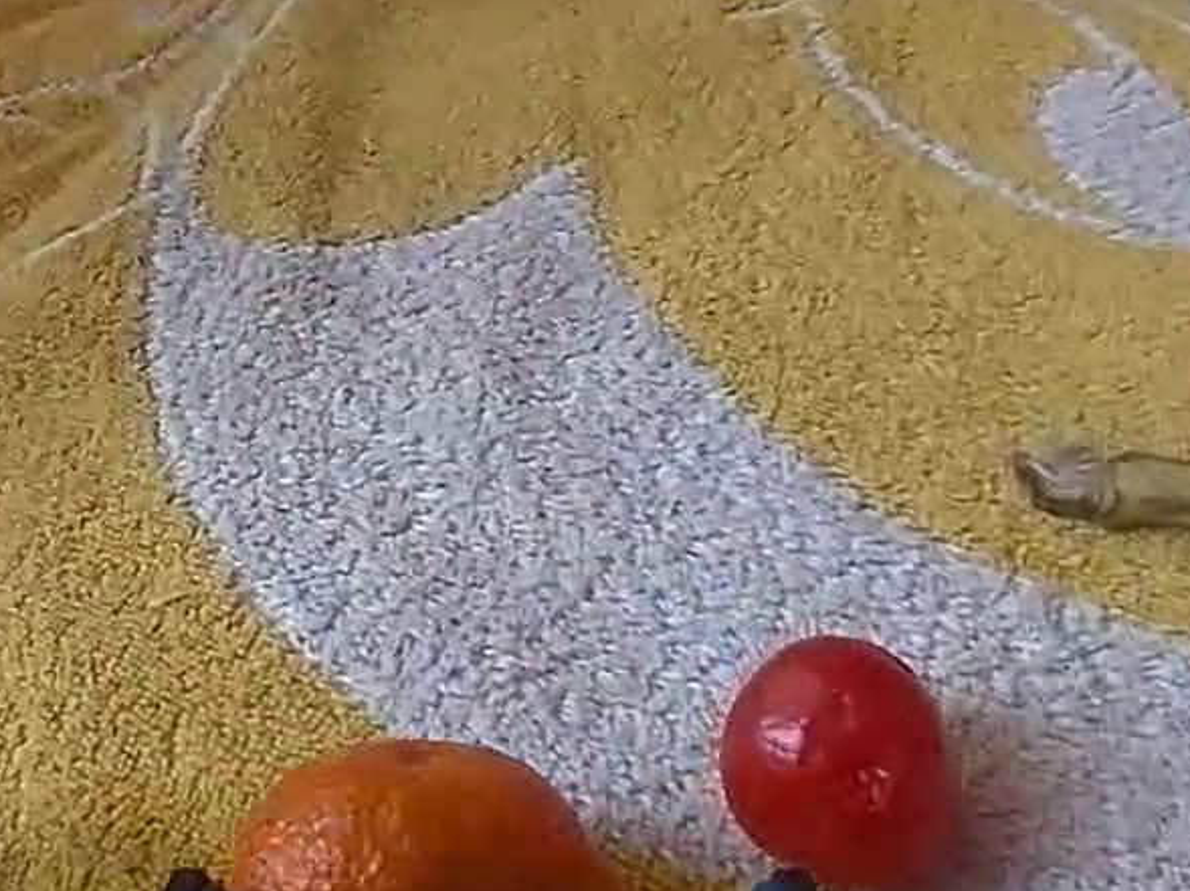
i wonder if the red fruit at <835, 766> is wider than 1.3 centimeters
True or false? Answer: True
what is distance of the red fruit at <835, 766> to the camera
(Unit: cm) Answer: 12.8
